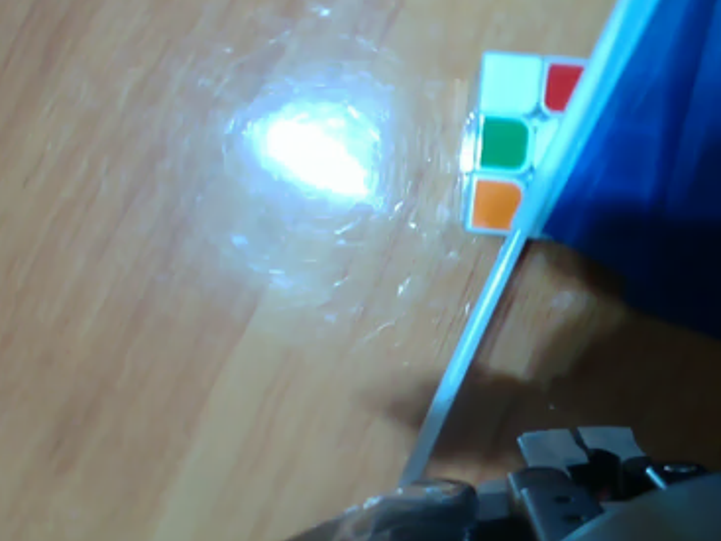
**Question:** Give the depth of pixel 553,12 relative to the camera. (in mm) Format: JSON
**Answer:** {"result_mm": 310}

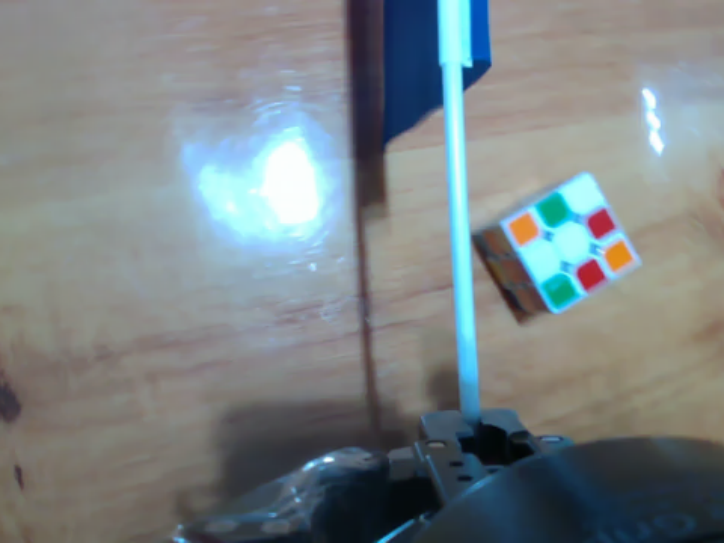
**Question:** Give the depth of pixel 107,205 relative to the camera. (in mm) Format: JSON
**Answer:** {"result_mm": 367}

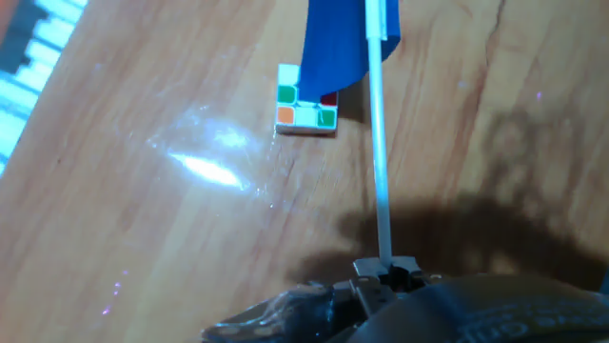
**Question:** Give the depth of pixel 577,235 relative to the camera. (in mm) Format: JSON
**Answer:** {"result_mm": 445}

